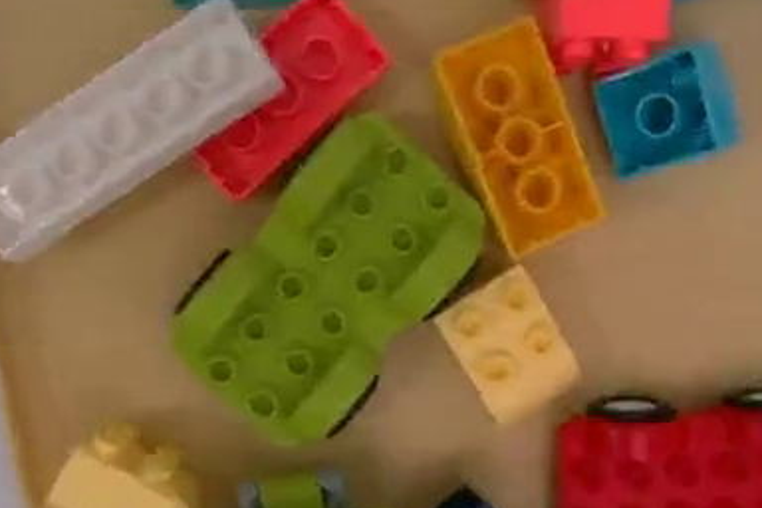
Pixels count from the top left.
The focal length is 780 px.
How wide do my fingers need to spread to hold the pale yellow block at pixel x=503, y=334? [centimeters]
approx. 3.1 cm

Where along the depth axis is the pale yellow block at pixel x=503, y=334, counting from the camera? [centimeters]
approx. 23.9 cm

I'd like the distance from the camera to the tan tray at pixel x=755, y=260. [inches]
approx. 10.4 in

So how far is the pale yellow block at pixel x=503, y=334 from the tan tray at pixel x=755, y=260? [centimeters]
approx. 9.8 cm

